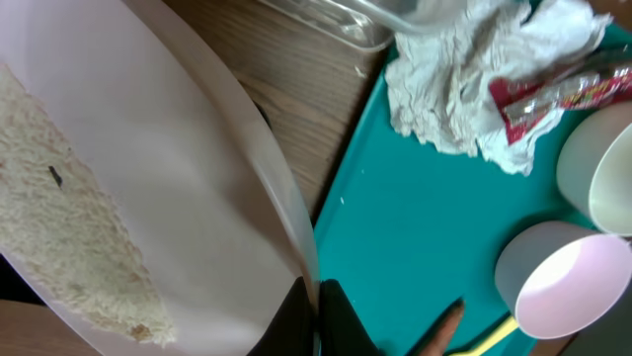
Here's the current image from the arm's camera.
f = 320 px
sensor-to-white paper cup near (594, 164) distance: 25 cm
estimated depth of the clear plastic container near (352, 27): 23 cm
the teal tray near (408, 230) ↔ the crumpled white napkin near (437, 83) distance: 14 cm
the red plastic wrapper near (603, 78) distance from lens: 22 cm
